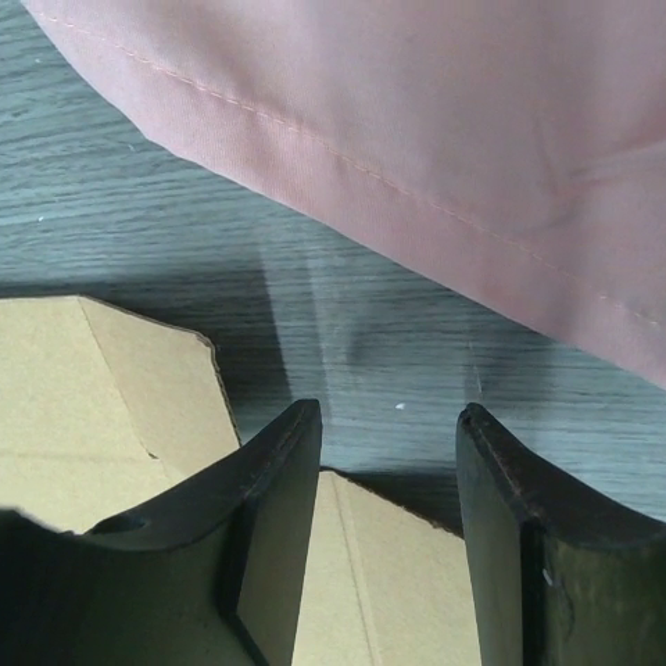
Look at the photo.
gripper tip distance to the cardboard at (38, 405): 0.124 metres
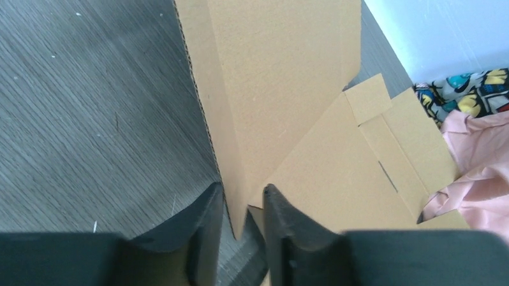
gripper tip distance to the box at (346, 146): 0.234 metres
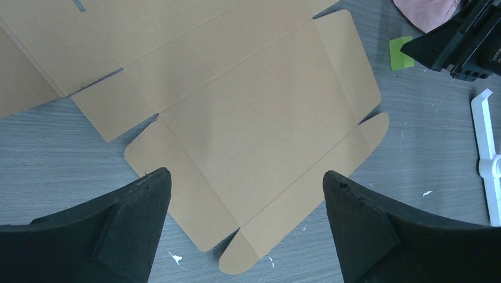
gripper tip distance to the cardboard at (251, 73): 0.209 metres
